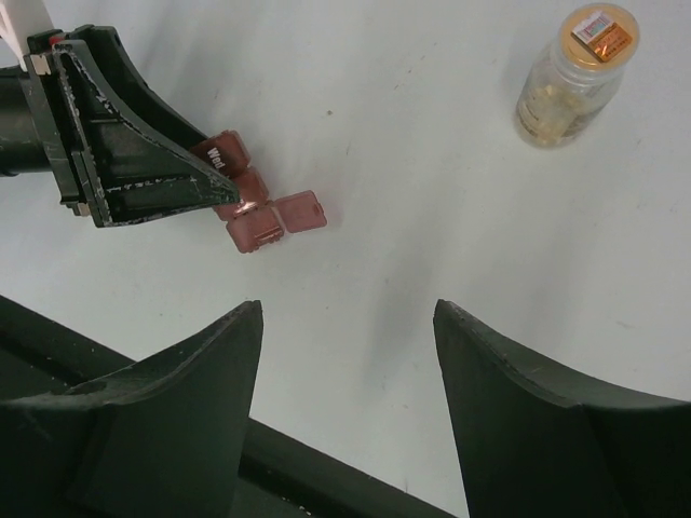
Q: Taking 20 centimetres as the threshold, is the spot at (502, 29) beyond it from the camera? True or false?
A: true
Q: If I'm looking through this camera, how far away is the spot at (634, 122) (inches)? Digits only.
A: 11.7
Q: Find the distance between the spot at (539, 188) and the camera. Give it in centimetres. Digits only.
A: 30.4
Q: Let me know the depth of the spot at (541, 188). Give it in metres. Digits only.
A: 0.304
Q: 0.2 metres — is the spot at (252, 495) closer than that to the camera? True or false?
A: false
